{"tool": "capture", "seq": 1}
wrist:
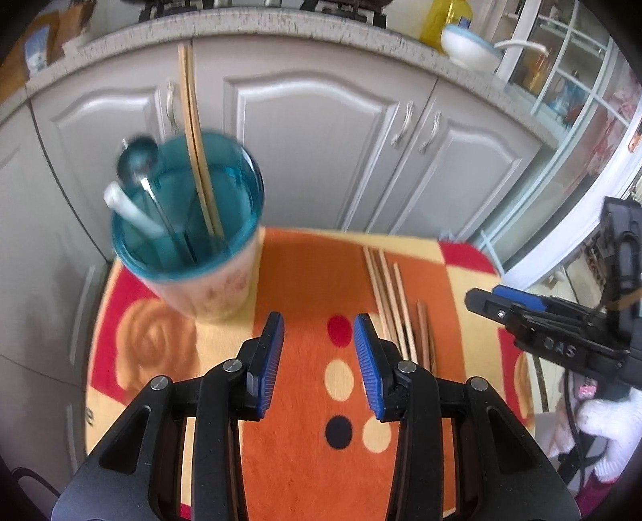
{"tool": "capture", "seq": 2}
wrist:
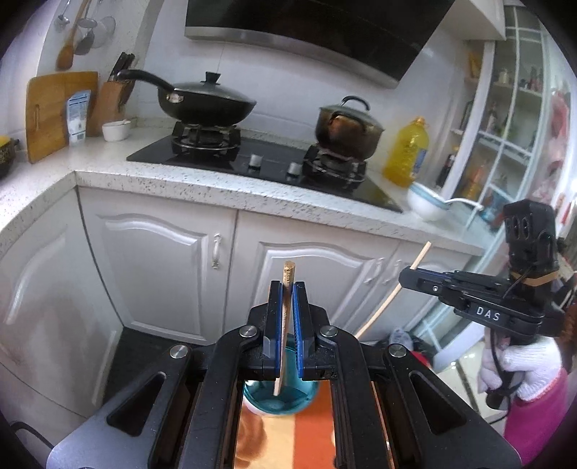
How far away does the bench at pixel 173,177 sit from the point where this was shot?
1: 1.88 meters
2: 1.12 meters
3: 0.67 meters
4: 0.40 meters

4: 0.40 meters

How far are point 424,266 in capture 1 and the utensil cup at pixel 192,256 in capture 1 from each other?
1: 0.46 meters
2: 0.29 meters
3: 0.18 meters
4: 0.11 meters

2: 0.29 meters

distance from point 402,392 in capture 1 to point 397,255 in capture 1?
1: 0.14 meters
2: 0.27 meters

2: 0.27 meters

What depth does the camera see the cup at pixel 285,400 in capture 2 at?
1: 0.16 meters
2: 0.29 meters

2: 0.29 meters

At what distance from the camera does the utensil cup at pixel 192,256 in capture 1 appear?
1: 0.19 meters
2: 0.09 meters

1: 0.19 meters

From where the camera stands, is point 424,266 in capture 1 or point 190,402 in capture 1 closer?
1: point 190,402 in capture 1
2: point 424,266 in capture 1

1: point 190,402 in capture 1

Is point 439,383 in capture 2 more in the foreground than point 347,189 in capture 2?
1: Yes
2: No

1: Yes

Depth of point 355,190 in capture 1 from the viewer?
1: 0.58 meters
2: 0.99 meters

1: 0.58 meters

